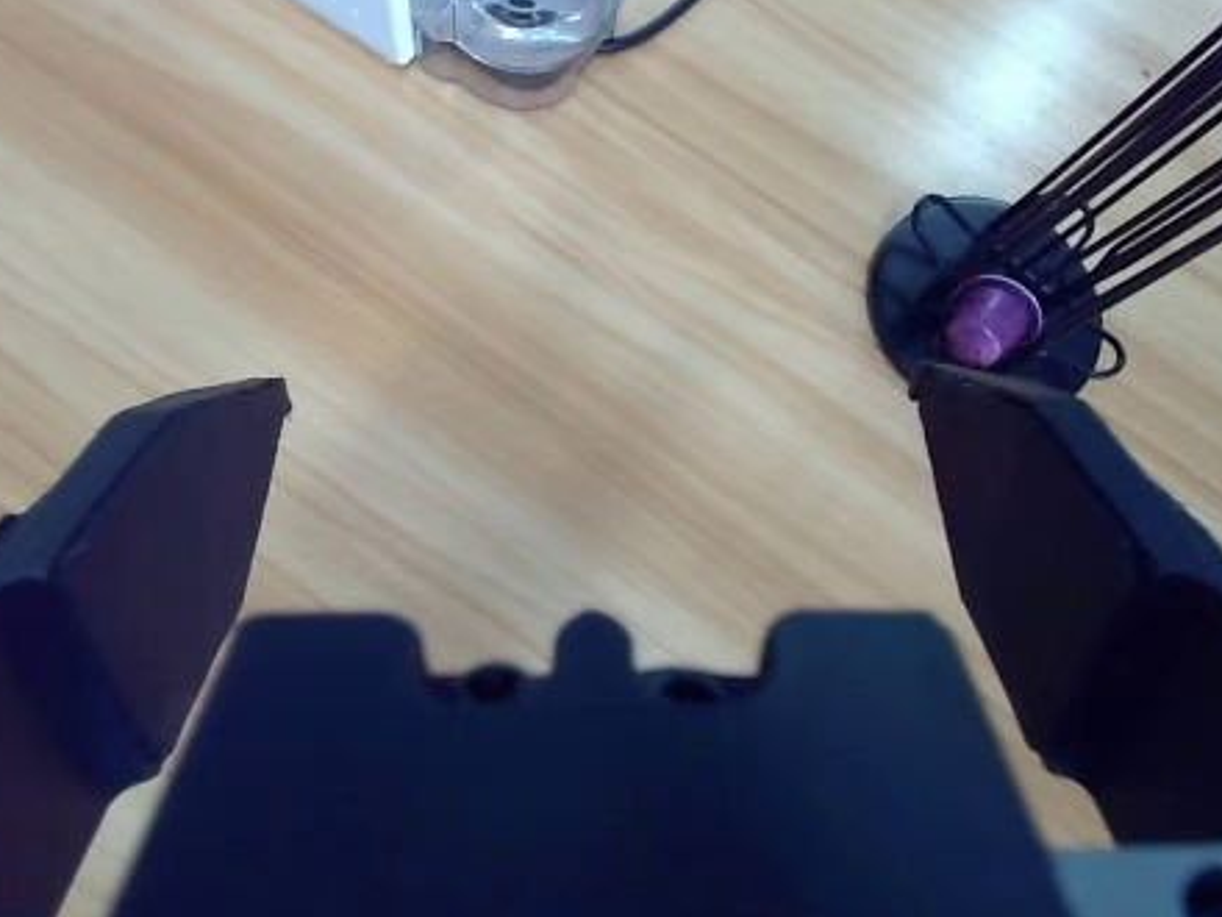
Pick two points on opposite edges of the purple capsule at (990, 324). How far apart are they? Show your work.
Actual span ≈ 3.3 cm
Opposite edges: (967, 285), (1009, 355)
Span in the image = √((1009 - 967)² + (355 - 285)²) = 82 px
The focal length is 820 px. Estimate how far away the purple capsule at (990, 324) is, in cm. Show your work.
Distance from the camera = focal length · actual span / span in the image = 820 · 3.3 / 82 = 33.0 cm
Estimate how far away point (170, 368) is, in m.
0.330
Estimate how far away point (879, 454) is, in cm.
36.1
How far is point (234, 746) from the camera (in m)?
0.051
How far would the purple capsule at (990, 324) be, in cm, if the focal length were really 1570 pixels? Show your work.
Distance from the camera = focal length · actual span / span in the image = 1570 · 3.3 / 82 = 63.2 cm
